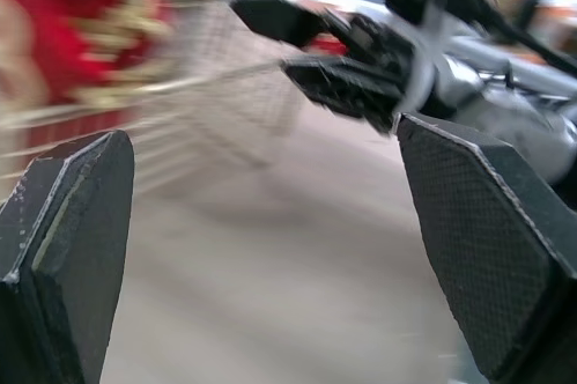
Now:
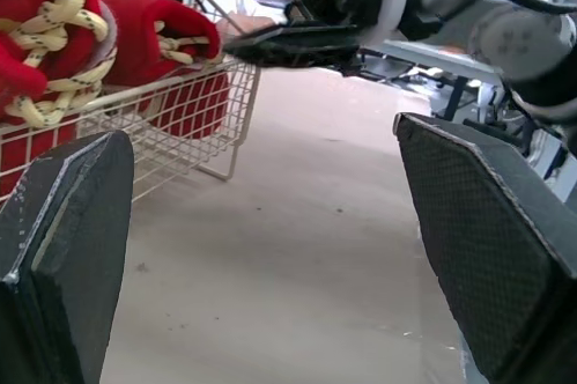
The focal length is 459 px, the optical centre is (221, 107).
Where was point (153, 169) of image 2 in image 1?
[197, 150]
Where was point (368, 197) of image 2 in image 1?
[398, 201]
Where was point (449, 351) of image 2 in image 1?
[445, 356]
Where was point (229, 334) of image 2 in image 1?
[242, 306]
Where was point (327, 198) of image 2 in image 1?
[358, 196]
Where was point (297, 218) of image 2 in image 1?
[324, 211]
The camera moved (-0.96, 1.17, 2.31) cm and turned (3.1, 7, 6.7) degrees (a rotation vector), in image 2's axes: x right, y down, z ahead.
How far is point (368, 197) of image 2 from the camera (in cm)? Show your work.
Same point in image 1: (398, 201)
Lens distortion: small
Corrected for the turn = (398, 201) rotated by (-3.1, -7, -6.7) degrees = (349, 205)
Parallax in x = 349 − 368 = -19 px
Pixels from centre = 349 − 221 = 128 px
Depth = (focal length × move right − pixels from centre × move ahead) / parallax = (459 × (-0.96) − 128 × 2.31) / (-19) = (-440.64 − 295.68) / (-19) = -736.32 / (-19) = 38.8 cm
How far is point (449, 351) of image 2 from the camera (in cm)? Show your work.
Same point in image 1: (445, 356)
Lens distortion: small
Corrected for the turn = (445, 356) rotated by (-3.1, -7, -6.7) degrees = (412, 350)
Parallax in x = 412 − 449 = -37 px
Pixels from centre = 412 − 221 = 191 px
Depth = (focal length × move right − pixels from centre × move ahead) / parallax = (459 × (-0.96) − 191 × 2.31) / (-37) = (-440.64 − 441.21) / (-37) = -881.85 / (-37) = 23.8 cm
